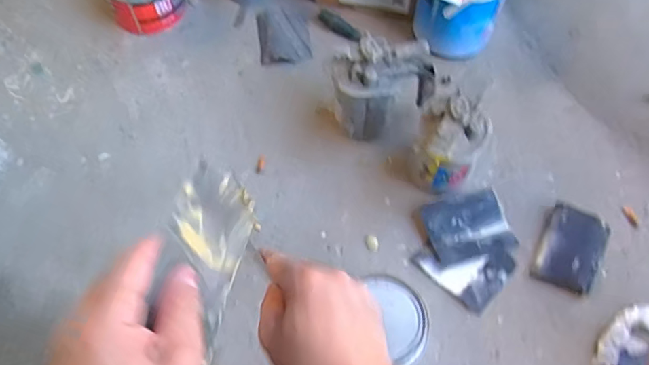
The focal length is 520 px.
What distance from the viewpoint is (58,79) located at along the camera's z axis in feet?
3.329

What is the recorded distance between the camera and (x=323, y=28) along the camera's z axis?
104.4 centimetres

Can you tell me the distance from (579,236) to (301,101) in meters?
0.533

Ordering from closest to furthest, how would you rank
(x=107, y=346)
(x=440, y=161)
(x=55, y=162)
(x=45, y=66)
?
(x=107, y=346), (x=440, y=161), (x=55, y=162), (x=45, y=66)

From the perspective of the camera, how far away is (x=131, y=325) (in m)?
0.253

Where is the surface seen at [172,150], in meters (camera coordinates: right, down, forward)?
(-0.277, -0.057, 0.943)

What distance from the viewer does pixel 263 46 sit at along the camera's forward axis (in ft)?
3.388

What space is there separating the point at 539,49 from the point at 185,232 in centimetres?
92.9

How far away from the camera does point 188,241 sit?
1.015ft

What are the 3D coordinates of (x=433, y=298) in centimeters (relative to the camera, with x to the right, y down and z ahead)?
(17.0, 18.1, 81.1)

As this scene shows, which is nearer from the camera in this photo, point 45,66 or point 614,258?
point 614,258

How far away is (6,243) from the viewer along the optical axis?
870mm

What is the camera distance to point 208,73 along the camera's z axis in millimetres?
1025

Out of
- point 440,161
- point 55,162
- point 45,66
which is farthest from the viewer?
point 45,66

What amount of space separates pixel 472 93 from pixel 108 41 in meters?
0.731

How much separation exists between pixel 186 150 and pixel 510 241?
58.4 centimetres

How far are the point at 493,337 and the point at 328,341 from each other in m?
0.542

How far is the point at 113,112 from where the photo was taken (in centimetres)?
97.0

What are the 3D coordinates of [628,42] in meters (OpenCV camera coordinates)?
(0.567, -0.261, 0.966)

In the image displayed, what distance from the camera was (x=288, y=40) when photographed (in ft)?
3.400

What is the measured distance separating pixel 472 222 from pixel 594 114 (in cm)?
32.3

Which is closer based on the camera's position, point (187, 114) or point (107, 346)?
point (107, 346)

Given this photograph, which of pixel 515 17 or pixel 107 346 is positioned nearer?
pixel 107 346
